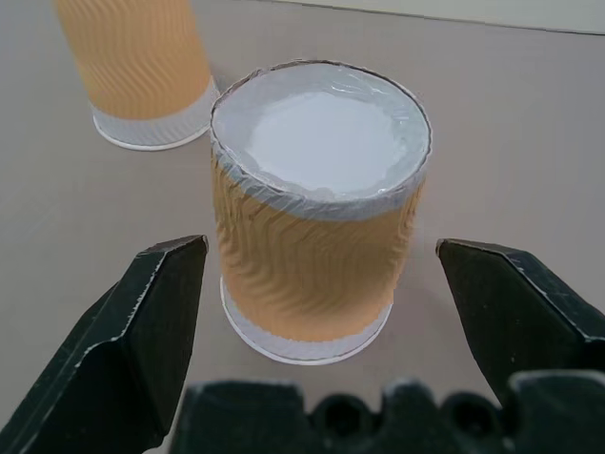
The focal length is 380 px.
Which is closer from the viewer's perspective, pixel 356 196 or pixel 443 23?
pixel 356 196

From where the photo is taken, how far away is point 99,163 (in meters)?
0.197

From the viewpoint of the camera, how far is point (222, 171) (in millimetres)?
92

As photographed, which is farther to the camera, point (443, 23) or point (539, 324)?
point (443, 23)

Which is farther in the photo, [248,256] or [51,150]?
[51,150]

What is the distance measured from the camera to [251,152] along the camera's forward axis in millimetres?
91

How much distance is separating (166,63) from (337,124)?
115 millimetres

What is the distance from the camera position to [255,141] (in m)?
0.094

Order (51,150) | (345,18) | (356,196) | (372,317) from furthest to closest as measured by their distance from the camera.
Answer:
(345,18) → (51,150) → (372,317) → (356,196)

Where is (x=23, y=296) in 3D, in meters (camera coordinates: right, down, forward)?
(-0.114, 0.028, 0.151)

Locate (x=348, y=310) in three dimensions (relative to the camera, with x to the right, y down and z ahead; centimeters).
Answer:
(1.4, 2.5, 11.4)

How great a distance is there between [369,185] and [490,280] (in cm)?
3.3

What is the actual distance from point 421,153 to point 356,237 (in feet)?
0.092

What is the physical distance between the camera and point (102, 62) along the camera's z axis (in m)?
0.168

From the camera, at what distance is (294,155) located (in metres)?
0.092

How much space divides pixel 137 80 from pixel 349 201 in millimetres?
144

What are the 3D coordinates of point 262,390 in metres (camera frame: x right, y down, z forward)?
(-0.005, 0.022, 0.050)

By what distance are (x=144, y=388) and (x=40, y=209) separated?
15.6 cm

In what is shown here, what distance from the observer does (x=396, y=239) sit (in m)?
0.104

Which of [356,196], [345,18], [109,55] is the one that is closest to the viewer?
[356,196]

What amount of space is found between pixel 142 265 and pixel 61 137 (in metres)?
0.180

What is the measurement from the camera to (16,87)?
0.229 m

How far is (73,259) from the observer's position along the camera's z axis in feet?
0.530
